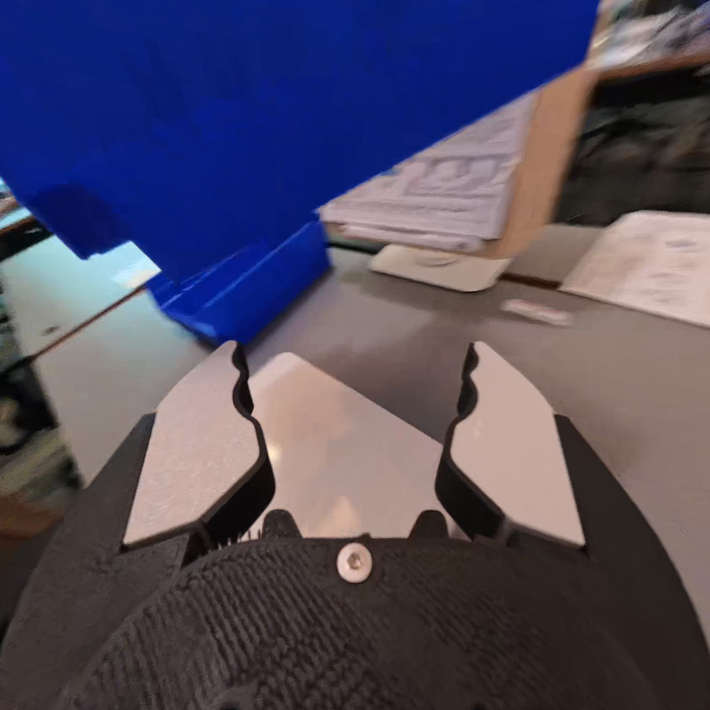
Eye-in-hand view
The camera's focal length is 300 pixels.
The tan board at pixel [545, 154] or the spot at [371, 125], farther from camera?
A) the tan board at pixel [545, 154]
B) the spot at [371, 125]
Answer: A
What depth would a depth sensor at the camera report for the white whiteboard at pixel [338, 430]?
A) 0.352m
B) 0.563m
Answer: A
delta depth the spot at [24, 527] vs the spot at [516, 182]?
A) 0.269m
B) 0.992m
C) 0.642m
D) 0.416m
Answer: D
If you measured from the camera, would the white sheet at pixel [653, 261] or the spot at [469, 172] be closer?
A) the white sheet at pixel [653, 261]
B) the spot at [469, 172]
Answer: B
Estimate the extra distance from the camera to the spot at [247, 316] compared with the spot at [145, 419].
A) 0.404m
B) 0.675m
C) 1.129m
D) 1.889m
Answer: A
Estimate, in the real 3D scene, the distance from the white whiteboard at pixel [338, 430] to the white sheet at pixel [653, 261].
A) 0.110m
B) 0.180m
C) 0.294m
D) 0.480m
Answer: D
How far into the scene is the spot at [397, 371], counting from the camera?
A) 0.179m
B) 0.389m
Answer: B
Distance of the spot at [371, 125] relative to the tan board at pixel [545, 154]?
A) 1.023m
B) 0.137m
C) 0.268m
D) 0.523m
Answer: C
